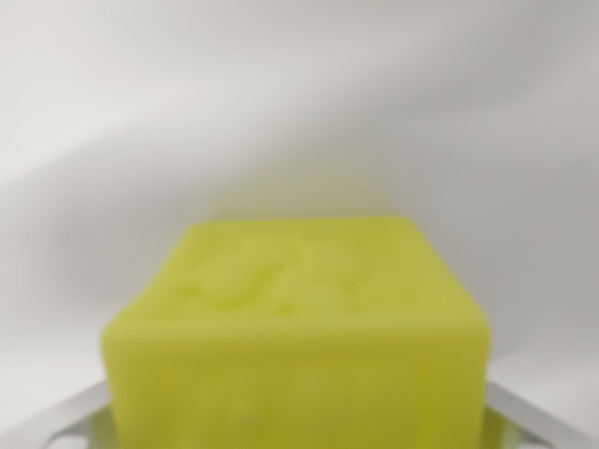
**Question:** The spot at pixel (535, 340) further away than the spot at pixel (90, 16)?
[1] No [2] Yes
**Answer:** 2

